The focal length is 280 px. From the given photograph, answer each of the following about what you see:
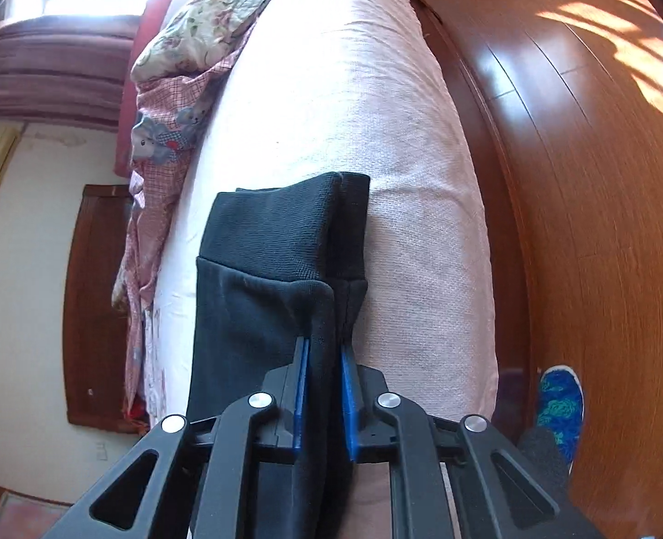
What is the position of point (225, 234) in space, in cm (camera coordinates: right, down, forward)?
(-6.6, -2.2, 16.6)

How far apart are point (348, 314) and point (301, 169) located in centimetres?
9.6

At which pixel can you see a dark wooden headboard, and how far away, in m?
(94, 305), 1.409 m

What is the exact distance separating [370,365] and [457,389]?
0.049m

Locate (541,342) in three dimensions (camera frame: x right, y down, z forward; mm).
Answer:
(370, 124, 382)

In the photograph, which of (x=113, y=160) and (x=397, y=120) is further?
(x=113, y=160)

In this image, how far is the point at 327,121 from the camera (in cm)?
16.3

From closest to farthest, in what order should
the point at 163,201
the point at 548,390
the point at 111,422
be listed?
the point at 548,390 < the point at 163,201 < the point at 111,422

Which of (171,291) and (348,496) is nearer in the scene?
(348,496)

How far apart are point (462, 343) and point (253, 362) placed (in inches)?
4.45

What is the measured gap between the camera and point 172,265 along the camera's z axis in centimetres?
47.6

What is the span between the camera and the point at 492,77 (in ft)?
1.633

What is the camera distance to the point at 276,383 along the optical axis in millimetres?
88

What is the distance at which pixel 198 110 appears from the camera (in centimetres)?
44.8

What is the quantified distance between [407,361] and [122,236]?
2.186m

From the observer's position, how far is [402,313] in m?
0.128

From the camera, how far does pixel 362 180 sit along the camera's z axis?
13.2 centimetres

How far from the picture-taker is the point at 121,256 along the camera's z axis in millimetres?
1607
